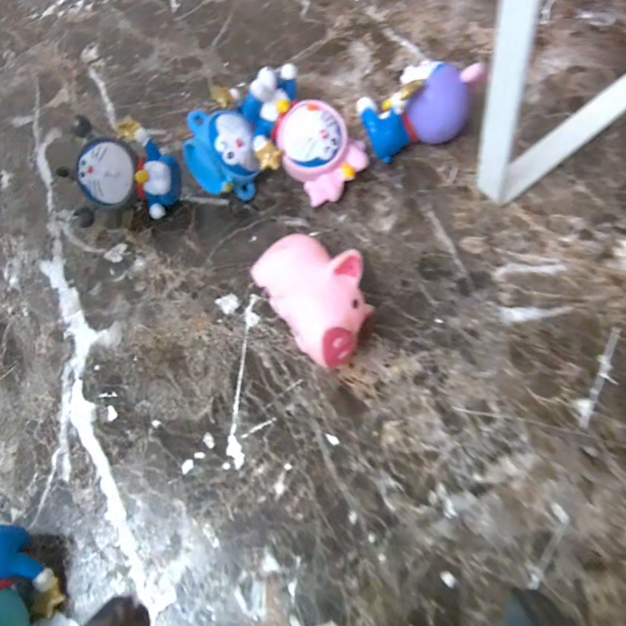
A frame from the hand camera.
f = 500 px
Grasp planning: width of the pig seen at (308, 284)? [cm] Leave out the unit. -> 3.0
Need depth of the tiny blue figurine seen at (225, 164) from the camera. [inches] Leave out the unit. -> 7.9
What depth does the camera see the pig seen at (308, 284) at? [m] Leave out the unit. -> 0.158
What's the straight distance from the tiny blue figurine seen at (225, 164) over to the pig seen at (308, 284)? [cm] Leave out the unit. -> 7.4
